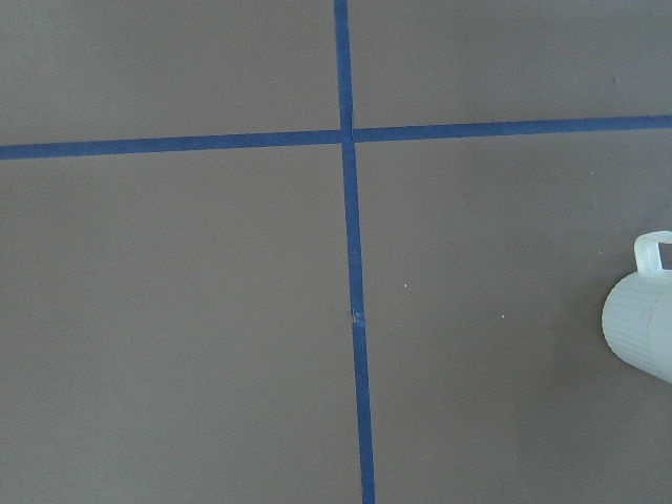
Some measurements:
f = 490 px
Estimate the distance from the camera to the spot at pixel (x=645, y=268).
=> It's roughly 36.6 cm from the lens.
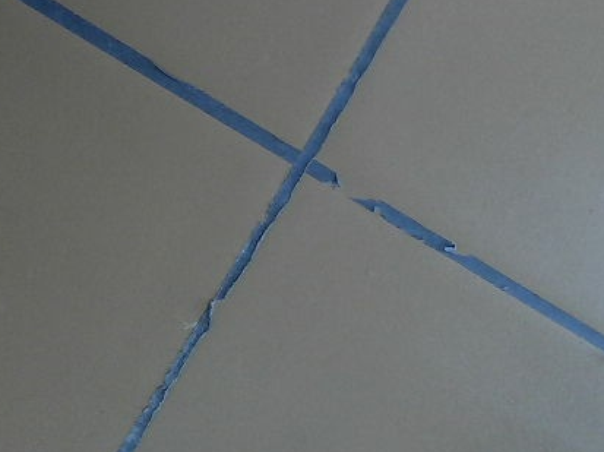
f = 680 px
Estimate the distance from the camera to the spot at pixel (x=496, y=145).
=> It's roughly 45.7 cm from the lens.
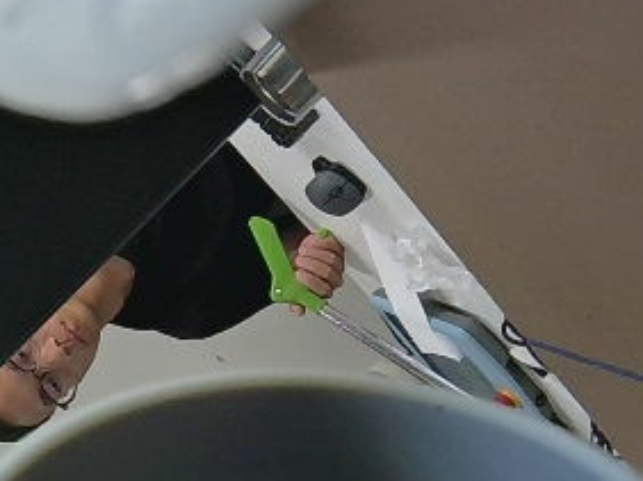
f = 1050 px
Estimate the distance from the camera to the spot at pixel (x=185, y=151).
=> It's roughly 74.7 cm from the lens.
